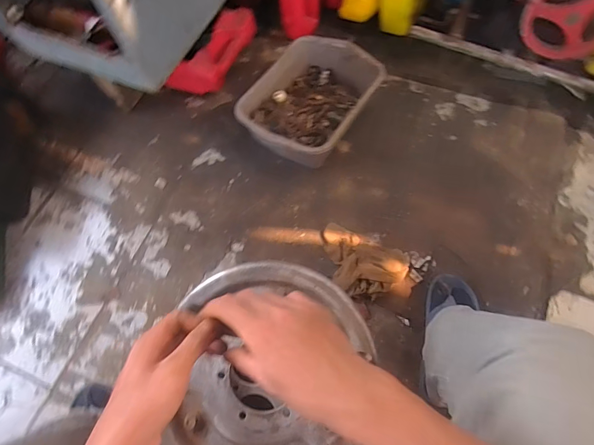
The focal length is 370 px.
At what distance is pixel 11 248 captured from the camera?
88.6 centimetres

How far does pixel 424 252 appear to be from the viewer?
2.741 ft

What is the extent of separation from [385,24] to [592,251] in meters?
0.788

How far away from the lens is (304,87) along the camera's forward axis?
100.7 centimetres

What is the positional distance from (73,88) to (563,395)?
1.279m

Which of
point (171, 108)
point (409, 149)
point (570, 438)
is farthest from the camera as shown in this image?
point (171, 108)

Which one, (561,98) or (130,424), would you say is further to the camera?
(561,98)

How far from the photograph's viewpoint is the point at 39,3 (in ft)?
2.847

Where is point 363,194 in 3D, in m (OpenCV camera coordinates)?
(0.162, -0.068, 0.894)

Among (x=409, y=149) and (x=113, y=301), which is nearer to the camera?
(x=113, y=301)

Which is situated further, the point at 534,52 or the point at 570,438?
the point at 534,52

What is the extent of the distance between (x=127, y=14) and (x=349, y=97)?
55.3 centimetres

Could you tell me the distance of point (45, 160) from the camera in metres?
0.959

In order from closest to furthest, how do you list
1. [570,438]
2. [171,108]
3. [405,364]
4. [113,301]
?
[570,438]
[405,364]
[113,301]
[171,108]

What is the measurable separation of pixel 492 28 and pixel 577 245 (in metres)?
0.572

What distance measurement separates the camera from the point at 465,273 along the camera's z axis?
814 mm

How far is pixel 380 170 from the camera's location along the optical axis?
36.12 inches

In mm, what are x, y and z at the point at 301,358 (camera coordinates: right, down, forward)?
(4, 100, 270)

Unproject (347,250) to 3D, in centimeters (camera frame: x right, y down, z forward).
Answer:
(11.4, 6.3, 83.5)

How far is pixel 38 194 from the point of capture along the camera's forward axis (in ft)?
3.129

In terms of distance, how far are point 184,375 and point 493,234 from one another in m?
0.762

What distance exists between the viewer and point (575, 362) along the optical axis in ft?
0.940

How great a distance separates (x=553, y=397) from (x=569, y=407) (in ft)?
0.037
